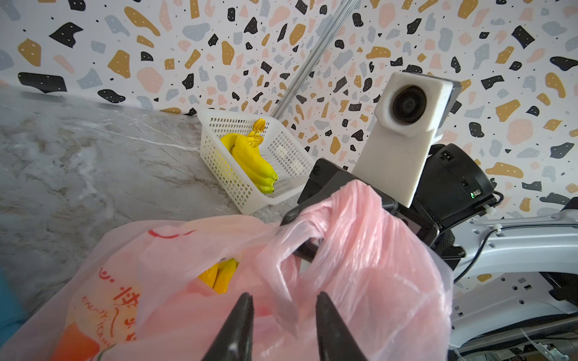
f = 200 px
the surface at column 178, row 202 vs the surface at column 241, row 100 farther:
the surface at column 241, row 100
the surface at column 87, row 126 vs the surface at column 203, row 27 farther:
the surface at column 203, row 27
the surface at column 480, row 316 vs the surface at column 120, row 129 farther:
the surface at column 120, row 129
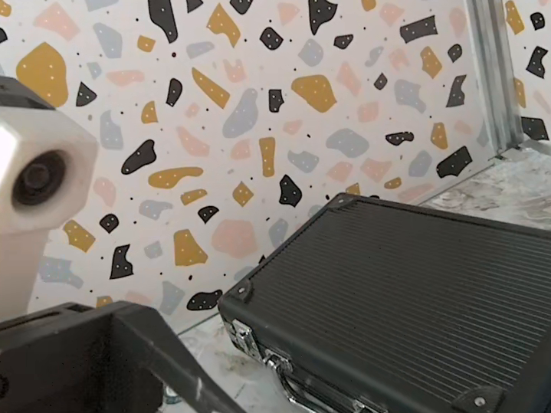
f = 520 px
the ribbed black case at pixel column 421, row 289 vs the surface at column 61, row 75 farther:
the surface at column 61, row 75
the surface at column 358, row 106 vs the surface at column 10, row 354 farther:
the surface at column 358, row 106
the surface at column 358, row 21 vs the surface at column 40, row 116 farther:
the surface at column 358, row 21
